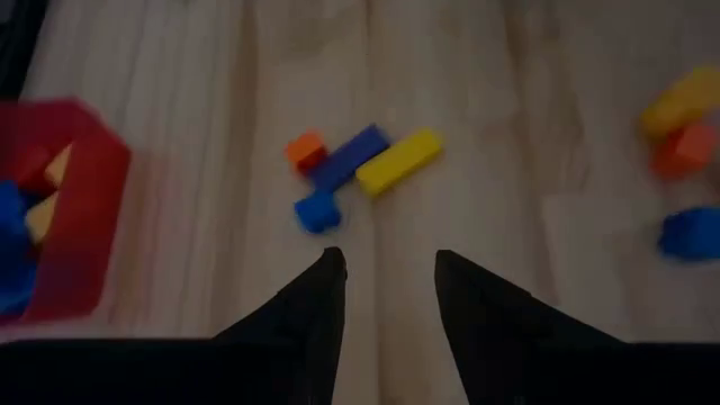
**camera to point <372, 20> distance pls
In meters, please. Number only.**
0.374

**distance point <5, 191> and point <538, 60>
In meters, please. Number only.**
0.497

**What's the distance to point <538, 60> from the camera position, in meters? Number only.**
0.338

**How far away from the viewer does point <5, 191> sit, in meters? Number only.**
0.320

